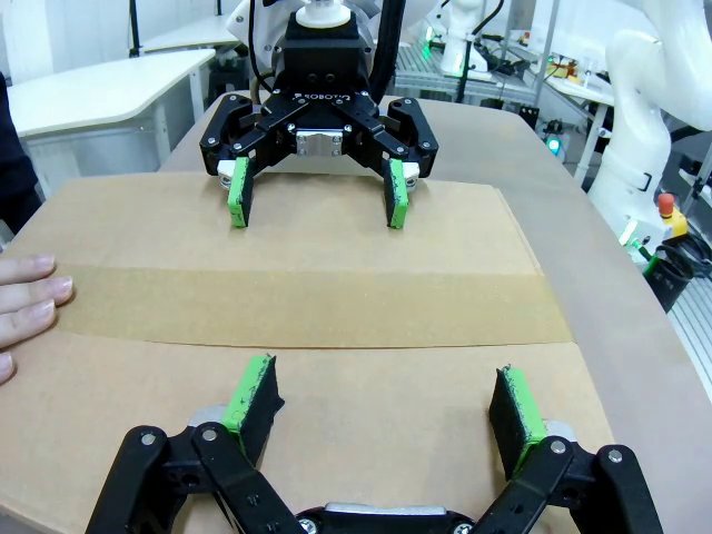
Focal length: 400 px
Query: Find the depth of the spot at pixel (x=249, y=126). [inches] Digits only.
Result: 10.3
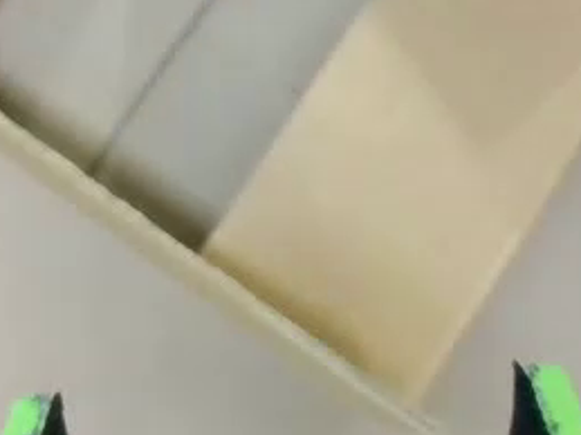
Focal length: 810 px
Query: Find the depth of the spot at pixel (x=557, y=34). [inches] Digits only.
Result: 14.7
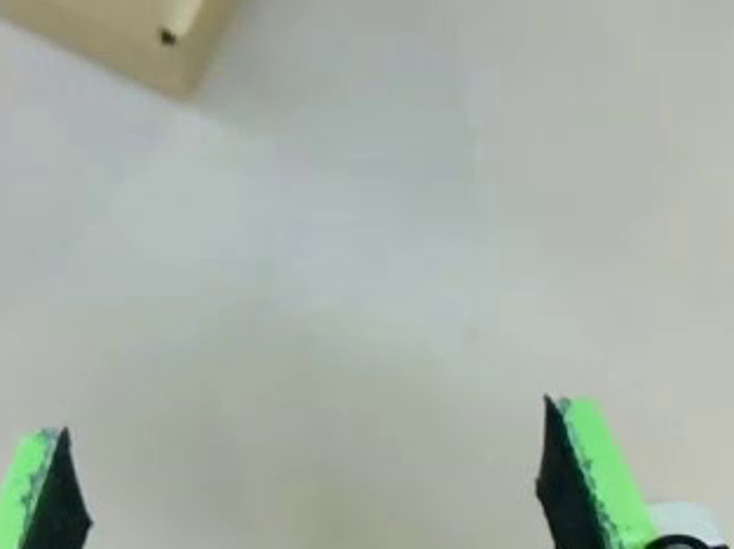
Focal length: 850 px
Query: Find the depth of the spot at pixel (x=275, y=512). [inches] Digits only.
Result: 16.1
